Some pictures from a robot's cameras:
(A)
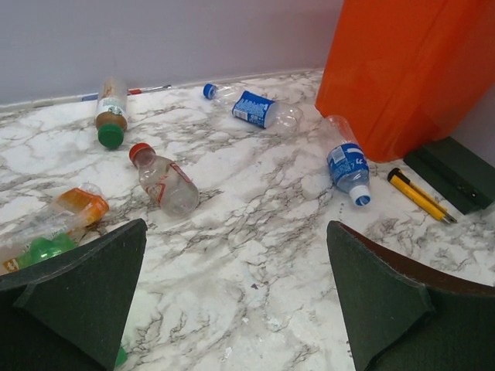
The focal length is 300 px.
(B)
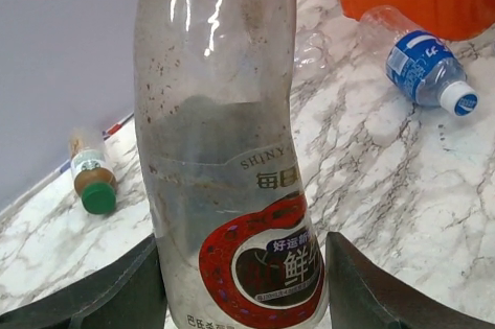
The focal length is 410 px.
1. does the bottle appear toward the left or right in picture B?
Right.
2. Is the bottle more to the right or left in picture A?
Left.
